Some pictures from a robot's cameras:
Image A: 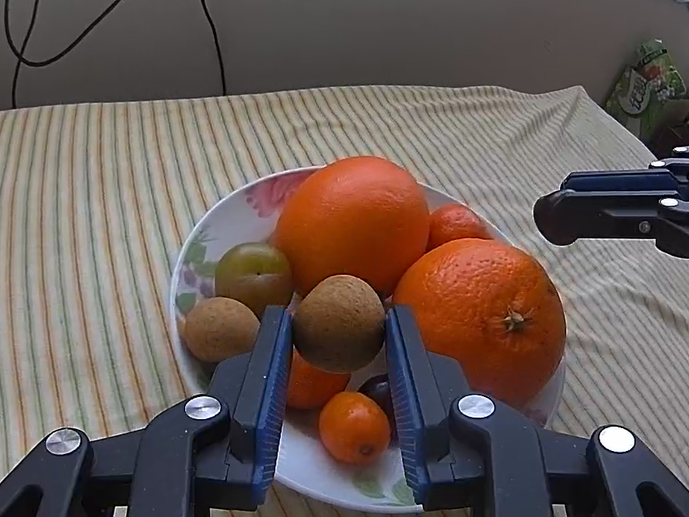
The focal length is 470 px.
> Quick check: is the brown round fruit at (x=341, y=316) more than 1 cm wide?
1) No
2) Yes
2)
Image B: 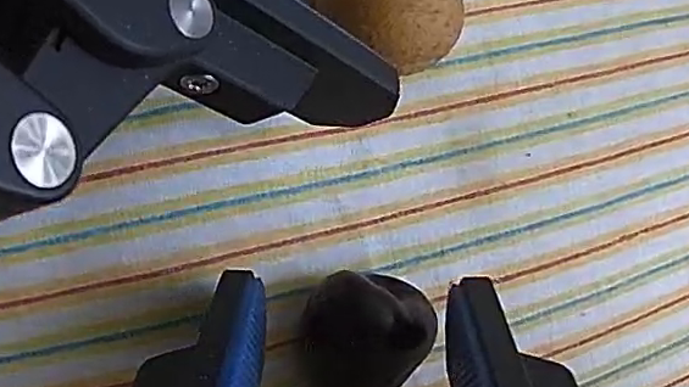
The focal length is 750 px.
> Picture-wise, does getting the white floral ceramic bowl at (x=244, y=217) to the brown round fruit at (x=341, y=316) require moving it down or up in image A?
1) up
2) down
2)
